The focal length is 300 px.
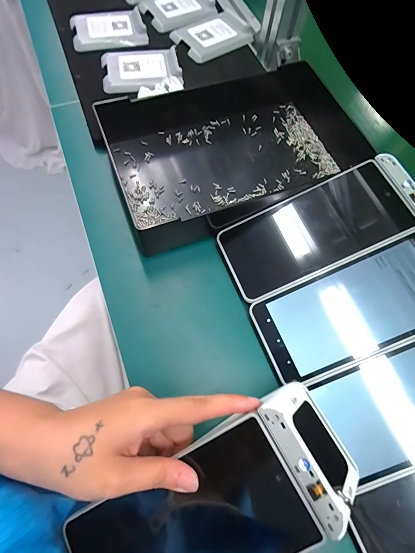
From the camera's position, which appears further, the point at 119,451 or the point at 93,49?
the point at 93,49

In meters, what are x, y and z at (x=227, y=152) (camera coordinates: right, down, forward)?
(0.024, -0.149, 0.362)

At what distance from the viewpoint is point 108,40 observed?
1.383 ft

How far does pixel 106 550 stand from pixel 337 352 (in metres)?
0.233

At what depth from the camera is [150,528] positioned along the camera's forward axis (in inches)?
9.57

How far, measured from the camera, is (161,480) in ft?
0.623

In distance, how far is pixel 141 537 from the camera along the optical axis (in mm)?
236

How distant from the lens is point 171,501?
0.899ft

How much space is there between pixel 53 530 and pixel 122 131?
14.57 inches

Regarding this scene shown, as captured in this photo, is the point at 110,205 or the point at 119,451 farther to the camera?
the point at 110,205

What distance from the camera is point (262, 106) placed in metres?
0.388

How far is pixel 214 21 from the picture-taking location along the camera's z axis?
1.473 feet

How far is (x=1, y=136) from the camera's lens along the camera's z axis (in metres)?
1.329

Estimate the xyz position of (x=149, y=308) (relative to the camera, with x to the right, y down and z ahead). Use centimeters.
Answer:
(-5.5, 3.0, 28.8)

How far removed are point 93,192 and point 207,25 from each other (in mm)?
325

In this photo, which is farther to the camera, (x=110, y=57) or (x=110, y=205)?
(x=110, y=57)

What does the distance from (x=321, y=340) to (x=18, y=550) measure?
0.811 ft

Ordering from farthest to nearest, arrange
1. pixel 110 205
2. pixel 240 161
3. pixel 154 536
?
1. pixel 240 161
2. pixel 110 205
3. pixel 154 536

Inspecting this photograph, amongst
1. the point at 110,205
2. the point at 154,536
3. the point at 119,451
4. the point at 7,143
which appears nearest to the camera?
the point at 119,451

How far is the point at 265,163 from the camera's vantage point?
35.5cm

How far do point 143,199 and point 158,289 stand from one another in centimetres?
10.3

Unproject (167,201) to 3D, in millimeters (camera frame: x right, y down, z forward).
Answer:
(-44, -82, 329)
